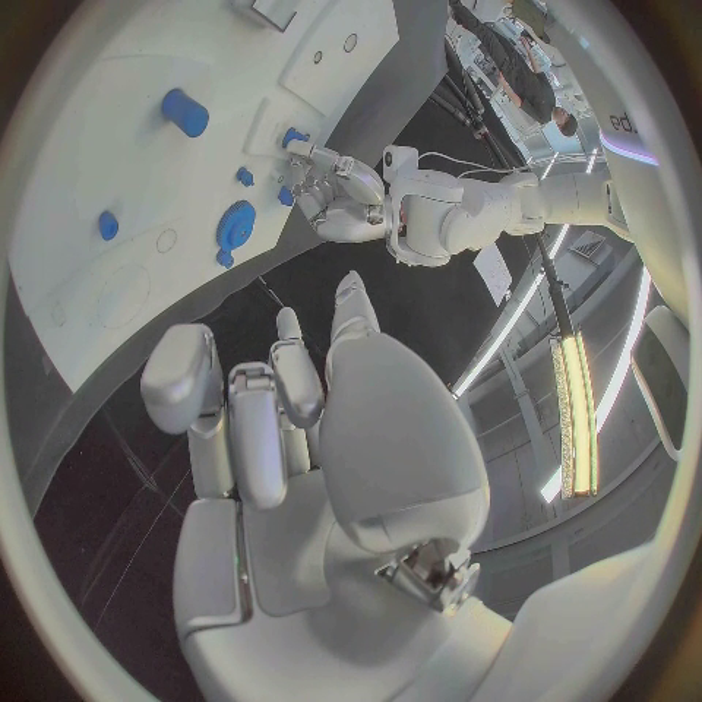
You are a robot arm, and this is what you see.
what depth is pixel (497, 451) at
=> 217.2 cm.
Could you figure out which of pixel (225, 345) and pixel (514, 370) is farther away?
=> Pixel (514, 370).
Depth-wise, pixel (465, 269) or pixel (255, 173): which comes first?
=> Pixel (255, 173).
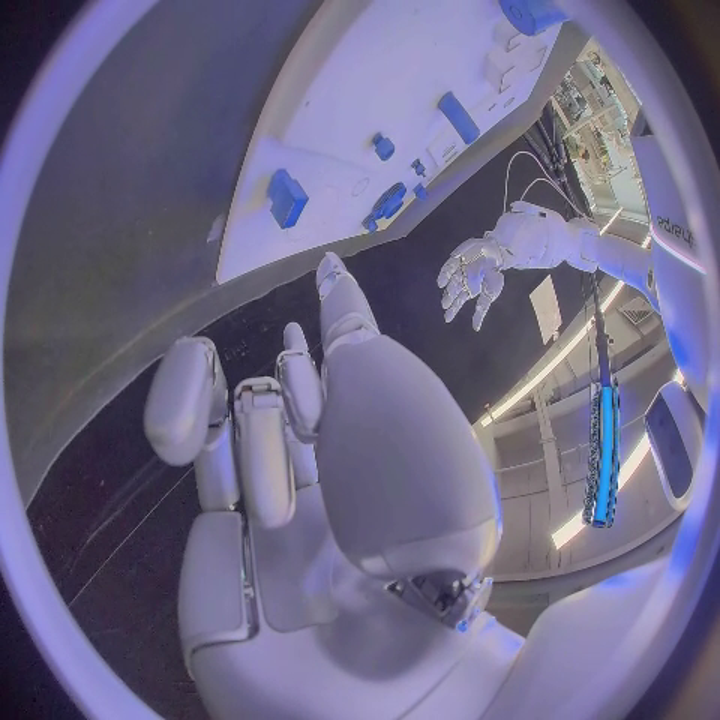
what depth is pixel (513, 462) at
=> 219.4 cm.
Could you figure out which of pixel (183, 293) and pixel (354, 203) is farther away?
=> Pixel (354, 203).
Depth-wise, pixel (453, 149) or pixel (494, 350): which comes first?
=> Pixel (453, 149).
